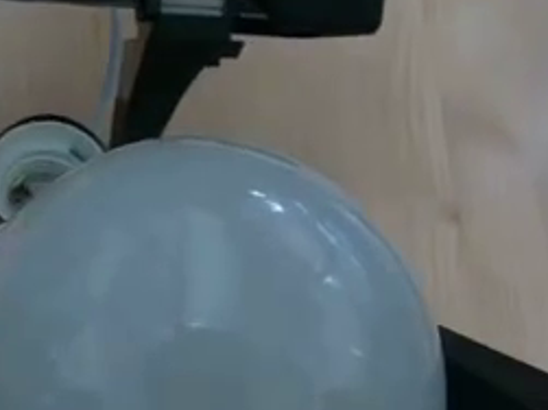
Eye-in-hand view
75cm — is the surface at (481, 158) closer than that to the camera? Yes
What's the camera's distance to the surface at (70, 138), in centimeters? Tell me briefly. 21.4cm or so.
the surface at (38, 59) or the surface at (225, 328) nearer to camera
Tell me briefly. That's the surface at (225, 328).
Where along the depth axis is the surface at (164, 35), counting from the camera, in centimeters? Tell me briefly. Roughly 20.5cm from the viewpoint.
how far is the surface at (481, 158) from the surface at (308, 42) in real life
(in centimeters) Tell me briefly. Straight line: 9.8cm.
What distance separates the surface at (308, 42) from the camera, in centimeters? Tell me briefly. It's roughly 36.0cm from the lens.
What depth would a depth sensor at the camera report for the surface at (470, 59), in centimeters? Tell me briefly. Depth: 39.2cm.
